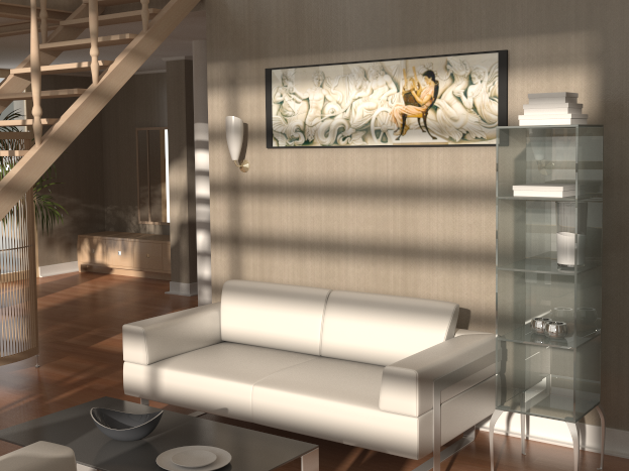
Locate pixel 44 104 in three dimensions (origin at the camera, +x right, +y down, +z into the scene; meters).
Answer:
(-3.15, -1.53, 10.24)

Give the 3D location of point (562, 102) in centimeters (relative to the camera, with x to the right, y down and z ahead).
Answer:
(107, -58, 396)

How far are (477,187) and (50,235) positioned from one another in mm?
6892

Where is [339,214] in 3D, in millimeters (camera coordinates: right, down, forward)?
(145, -125, 5278)

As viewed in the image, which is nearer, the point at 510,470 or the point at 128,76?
the point at 510,470

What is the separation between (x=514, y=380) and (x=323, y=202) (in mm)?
1601

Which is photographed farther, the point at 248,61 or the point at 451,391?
the point at 248,61

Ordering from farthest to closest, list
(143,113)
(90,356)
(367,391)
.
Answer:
(143,113), (90,356), (367,391)

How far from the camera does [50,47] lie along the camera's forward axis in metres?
5.63

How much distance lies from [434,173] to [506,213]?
2.71 feet

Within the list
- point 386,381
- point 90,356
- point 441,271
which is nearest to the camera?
point 386,381

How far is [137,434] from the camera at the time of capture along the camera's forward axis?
3.70 metres

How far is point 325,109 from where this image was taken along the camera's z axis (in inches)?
206

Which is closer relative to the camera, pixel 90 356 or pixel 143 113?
pixel 90 356

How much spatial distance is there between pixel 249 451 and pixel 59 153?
2040mm

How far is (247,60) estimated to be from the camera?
5537 millimetres

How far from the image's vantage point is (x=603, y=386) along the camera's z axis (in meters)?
4.54

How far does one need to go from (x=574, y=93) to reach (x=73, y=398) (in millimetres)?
3375

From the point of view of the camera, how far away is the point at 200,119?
7.44 meters

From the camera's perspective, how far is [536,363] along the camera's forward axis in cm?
442

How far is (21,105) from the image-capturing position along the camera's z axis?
9976 mm

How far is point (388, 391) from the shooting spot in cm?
391

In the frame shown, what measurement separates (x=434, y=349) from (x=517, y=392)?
0.50 metres
